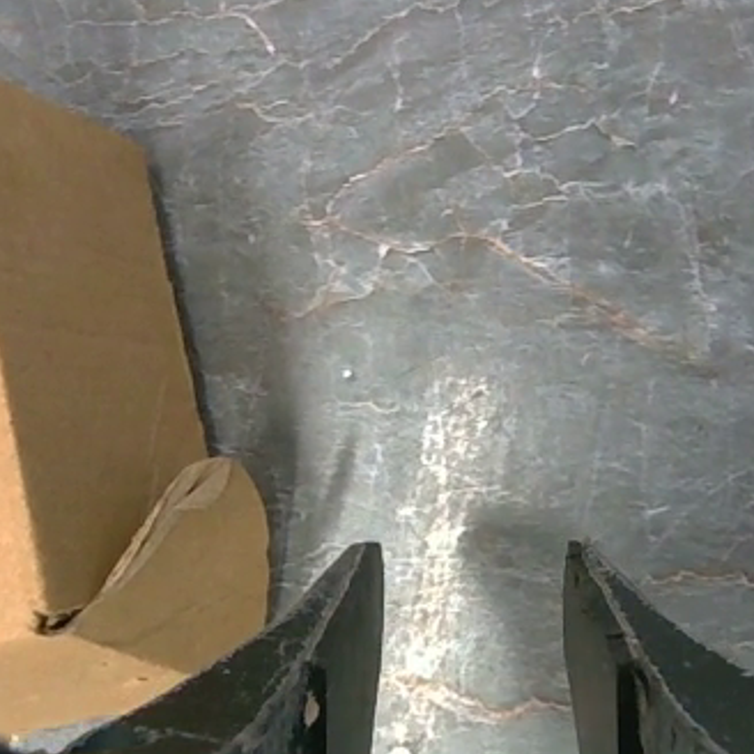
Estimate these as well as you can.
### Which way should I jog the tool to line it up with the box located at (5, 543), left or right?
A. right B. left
B

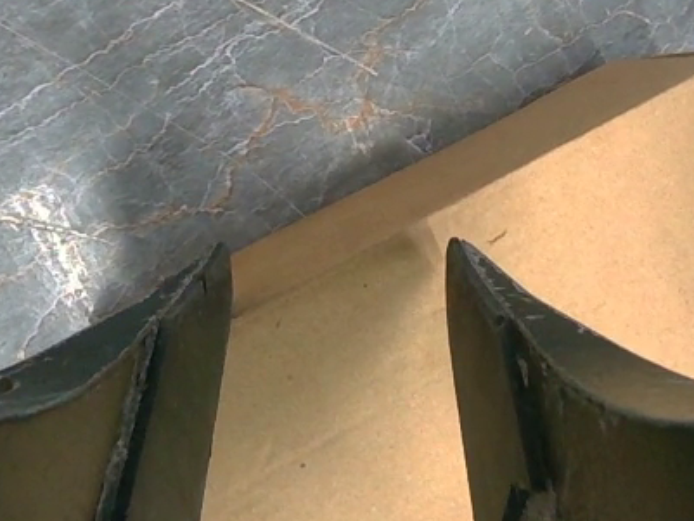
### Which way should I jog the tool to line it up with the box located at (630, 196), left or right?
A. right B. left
A

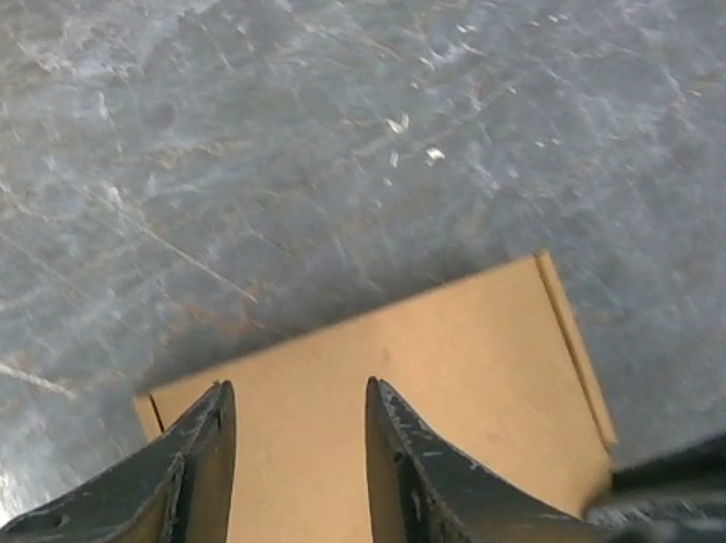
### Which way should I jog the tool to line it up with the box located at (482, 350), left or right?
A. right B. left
A

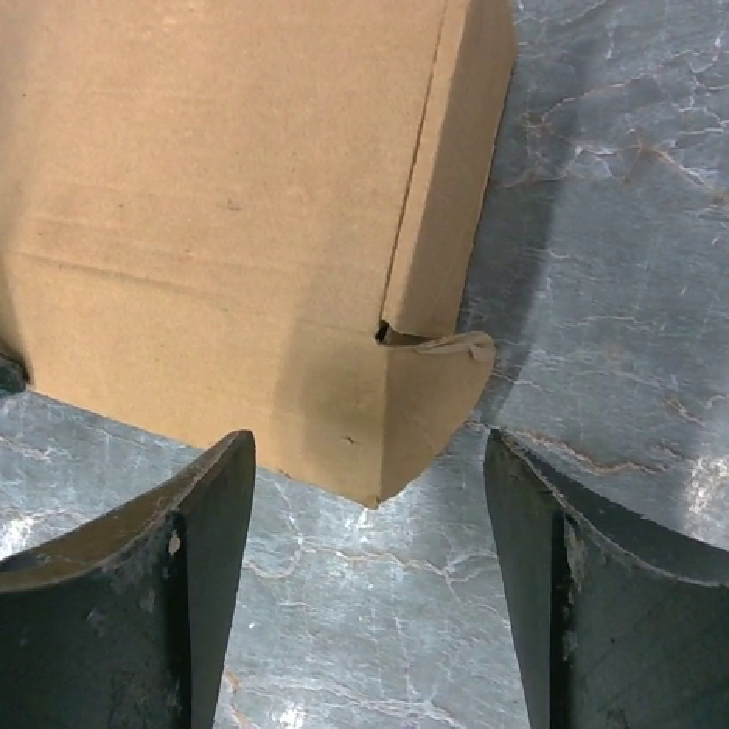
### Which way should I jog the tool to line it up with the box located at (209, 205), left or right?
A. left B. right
A

